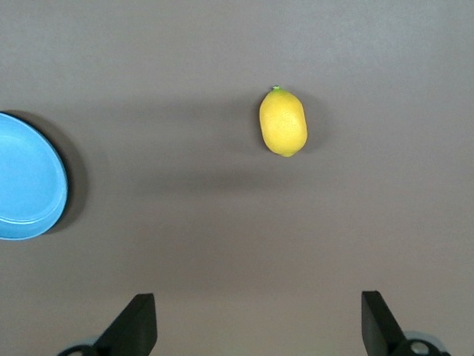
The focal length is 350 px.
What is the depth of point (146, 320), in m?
0.139
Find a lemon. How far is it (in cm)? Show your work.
Pixel: (283, 124)
Edge pixels: (276, 86), (289, 156)
Size in pixels = sqrt((289 - 276)**2 + (156 - 86)**2) = 71 px
True size ~ 9.5 cm
Distance = focal length * true size / size in pixels = 350 * 9.5 / 71 = 46.8 cm
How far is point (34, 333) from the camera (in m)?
0.620
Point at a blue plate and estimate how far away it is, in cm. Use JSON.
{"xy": [28, 171], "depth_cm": 52.0}
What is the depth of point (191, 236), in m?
0.551
